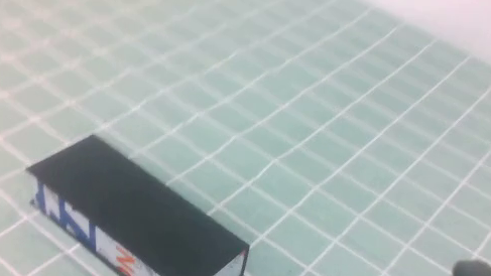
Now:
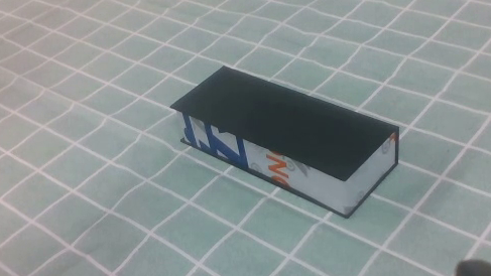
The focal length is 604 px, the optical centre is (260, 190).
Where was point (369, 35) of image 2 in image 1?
[245, 126]
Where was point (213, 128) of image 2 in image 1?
[66, 204]
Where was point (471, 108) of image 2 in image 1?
[319, 228]
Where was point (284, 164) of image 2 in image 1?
[132, 260]
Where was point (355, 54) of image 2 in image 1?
[227, 144]
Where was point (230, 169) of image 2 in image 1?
[76, 248]
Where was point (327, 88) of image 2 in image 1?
[193, 175]
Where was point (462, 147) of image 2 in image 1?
[303, 269]
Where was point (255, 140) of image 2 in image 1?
[107, 230]
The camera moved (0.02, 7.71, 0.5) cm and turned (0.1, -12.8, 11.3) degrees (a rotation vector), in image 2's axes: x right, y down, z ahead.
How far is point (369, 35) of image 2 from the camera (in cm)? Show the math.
Match in image 1: (245, 126)
Lens distortion: small
With the camera's turn undone = (245, 126) rotated by (-0.1, 12.8, -11.3) degrees = (368, 117)
Shift in y = 117 - 35 = 82 px
Pixels from centre = 117 - 190 = -73 px
Depth = (focal length * move down - pixels from centre * move ahead) / shift = (604 * 7.71 - (-73) * 0.5) / 82 = (4656.84 - (-36.5)) / 82 = 4693.34 / 82 = 57.2 cm
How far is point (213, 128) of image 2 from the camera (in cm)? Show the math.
Match in image 1: (66, 204)
Lens distortion: small
With the camera's turn undone = (66, 204) rotated by (-0.1, 12.8, -11.3) degrees = (212, 228)
Shift in y = 228 - 128 = 100 px
Pixels from centre = 228 - 190 = 38 px
Depth = (focal length * move down - pixels from centre * move ahead) / shift = (604 * 7.71 - 38 * 0.5) / 100 = (4656.84 - 19) / 100 = 4637.84 / 100 = 46.4 cm
